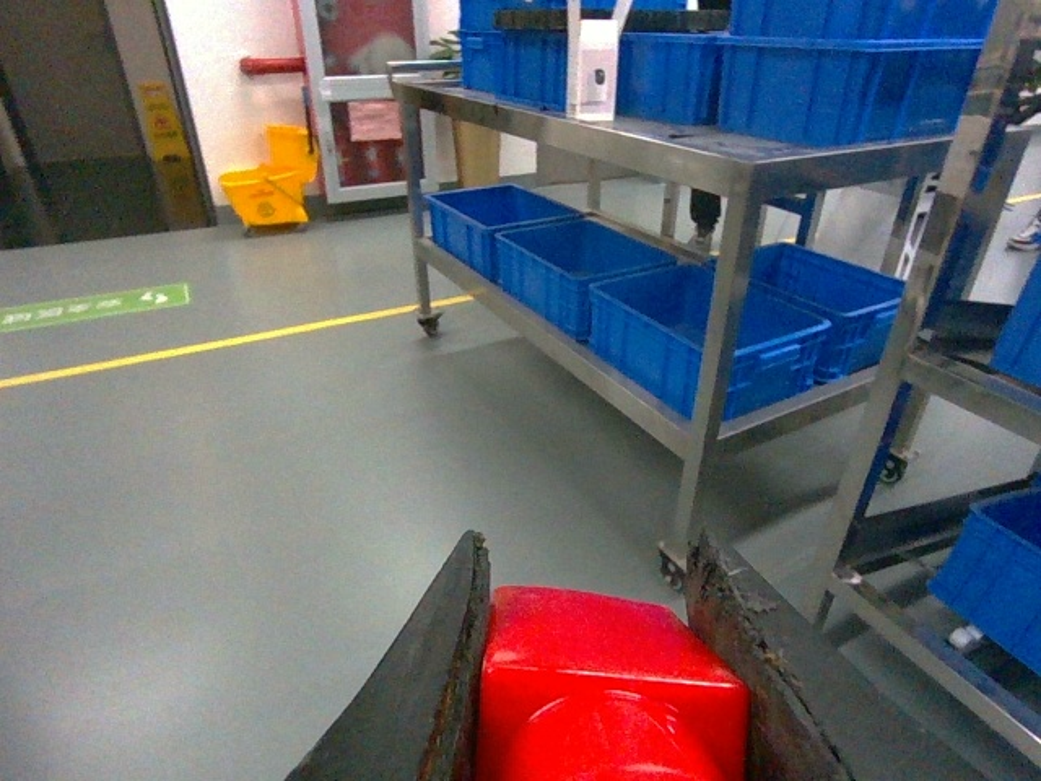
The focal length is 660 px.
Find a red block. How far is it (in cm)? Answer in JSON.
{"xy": [610, 684], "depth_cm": 7.5}
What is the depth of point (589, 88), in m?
1.422
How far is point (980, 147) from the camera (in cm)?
77.6
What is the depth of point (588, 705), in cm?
7.3
